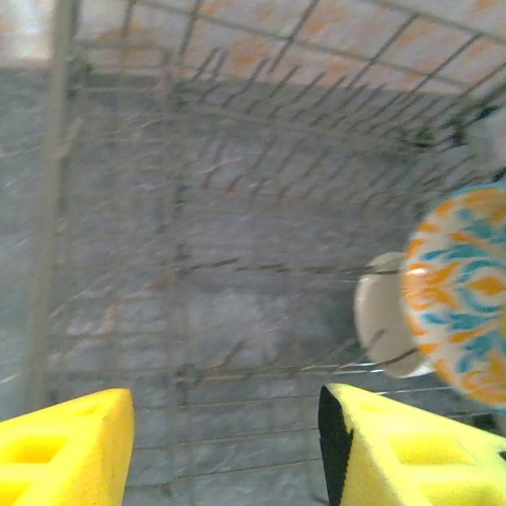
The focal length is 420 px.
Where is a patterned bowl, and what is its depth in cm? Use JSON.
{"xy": [486, 250], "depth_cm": 25.5}
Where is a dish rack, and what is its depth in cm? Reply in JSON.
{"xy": [227, 185], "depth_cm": 47.4}
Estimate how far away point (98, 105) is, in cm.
45.1
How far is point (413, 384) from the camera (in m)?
0.470
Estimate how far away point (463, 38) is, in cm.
56.9
